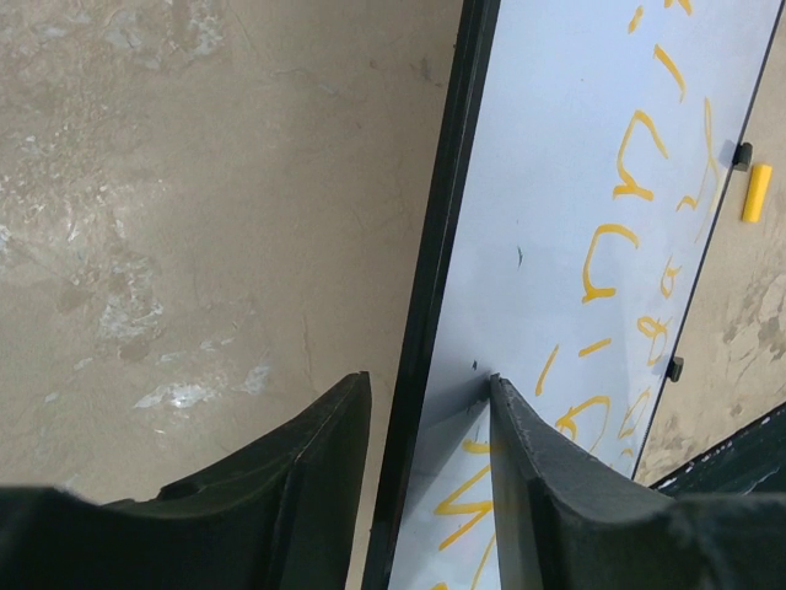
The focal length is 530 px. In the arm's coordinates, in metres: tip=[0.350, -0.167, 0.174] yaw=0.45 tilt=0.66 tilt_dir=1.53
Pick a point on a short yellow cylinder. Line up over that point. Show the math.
Short yellow cylinder: pixel (759, 202)
Going straight down, the gripper lands at: (427, 386)
Gap right in the image: about 0.305 m
Gap up in the image: about 0.032 m
Image right, in the arm's axes = (cos(yaw), sin(yaw)) = (cos(0.45), sin(0.45)) = (0.900, 0.435)
Image up, in the arm's axes = (-sin(yaw), cos(yaw)) = (-0.435, 0.900)
Move = gap right * image right + gap up * image up = 0.305 * (0.900, 0.435) + 0.032 * (-0.435, 0.900) = (0.261, 0.161) m
Goal = tip + move = (0.350, -0.167) + (0.261, 0.161) = (0.611, -0.006) m
Length of the move = sqrt(0.261^2 + 0.161^2) = 0.307 m
Lined up to begin with (within 0.02 m)? 0.307 >= 0.02, so no
